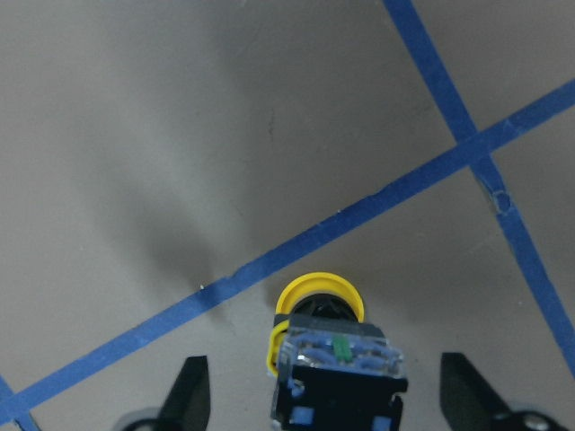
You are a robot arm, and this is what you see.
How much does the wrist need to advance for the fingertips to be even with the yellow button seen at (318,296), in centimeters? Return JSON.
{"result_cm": 1.0}

